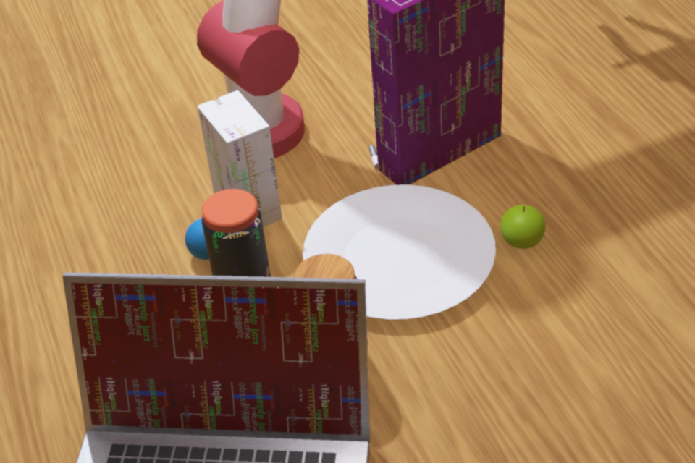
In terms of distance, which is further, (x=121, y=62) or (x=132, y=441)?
(x=121, y=62)

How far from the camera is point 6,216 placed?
1.703 m

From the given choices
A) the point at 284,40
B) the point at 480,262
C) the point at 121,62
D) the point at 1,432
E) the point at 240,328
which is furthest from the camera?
the point at 121,62

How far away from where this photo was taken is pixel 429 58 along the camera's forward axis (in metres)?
1.573

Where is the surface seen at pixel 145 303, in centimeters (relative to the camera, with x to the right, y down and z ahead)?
(-22.3, 8.0, 131.1)

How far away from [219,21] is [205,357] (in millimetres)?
552

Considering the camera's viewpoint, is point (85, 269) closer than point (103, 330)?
No

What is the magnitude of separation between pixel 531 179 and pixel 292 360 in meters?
0.534

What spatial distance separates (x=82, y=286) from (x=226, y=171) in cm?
33.7

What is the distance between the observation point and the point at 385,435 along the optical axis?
1.375 m

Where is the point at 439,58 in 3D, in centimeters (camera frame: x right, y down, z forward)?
(12.3, -23.2, 158.4)

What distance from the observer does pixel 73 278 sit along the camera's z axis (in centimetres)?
130.8

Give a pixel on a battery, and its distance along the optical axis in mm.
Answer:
[373,155], 1731 mm

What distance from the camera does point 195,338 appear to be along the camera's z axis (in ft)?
4.340

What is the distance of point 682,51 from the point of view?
1.885 m

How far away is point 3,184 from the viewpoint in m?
1.757

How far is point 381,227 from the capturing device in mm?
1627

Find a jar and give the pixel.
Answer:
(234, 234)

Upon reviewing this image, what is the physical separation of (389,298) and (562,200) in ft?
0.995
